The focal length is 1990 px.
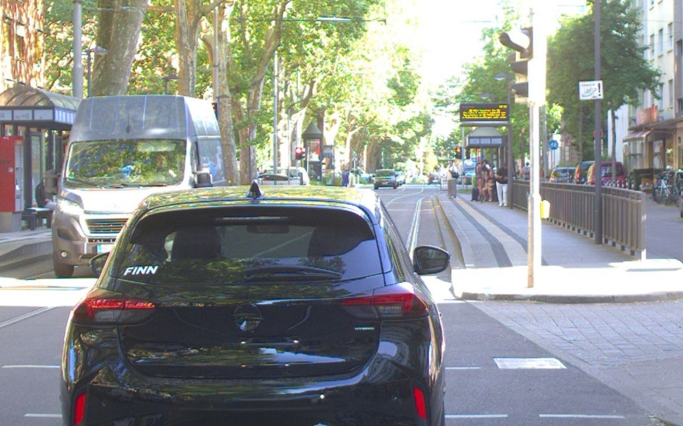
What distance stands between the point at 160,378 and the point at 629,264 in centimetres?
1956

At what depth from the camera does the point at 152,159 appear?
3410 cm

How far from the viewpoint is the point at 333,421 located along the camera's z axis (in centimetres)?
813

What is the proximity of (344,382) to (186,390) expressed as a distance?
2.13ft

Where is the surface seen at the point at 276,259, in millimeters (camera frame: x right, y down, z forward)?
(-269, 190, 8282)

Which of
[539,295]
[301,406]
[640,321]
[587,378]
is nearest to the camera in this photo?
[301,406]

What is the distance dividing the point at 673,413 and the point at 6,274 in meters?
17.4

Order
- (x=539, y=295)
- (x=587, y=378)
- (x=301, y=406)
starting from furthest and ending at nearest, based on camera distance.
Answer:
(x=539, y=295) > (x=587, y=378) > (x=301, y=406)

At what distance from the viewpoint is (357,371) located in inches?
319

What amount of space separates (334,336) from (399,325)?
274mm

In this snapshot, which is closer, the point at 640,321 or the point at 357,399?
the point at 357,399

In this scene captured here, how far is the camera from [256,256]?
27.7 ft

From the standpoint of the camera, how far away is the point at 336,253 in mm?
8377

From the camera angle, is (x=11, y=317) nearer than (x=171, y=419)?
No

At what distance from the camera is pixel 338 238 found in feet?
28.0

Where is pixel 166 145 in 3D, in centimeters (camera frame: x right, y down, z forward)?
(-260, -100, 2958)

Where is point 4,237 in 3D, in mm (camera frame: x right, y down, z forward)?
(-5889, 423, 34886)

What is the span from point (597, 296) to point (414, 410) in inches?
547

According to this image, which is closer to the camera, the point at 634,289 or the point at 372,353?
the point at 372,353

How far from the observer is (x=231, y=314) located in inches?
319

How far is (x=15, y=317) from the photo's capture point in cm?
2062

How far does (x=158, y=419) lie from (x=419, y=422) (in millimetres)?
1068

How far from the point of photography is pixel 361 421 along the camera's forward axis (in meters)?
8.10
